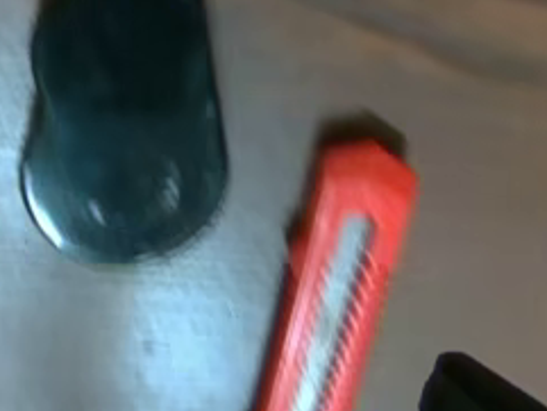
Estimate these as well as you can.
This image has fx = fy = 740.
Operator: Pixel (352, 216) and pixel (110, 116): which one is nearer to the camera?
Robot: pixel (110, 116)
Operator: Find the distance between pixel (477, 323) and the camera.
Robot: 22.5 cm
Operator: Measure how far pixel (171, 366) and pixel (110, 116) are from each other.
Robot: 8.7 cm
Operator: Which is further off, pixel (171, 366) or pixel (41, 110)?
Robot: pixel (171, 366)
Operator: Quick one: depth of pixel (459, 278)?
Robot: 21.5 cm
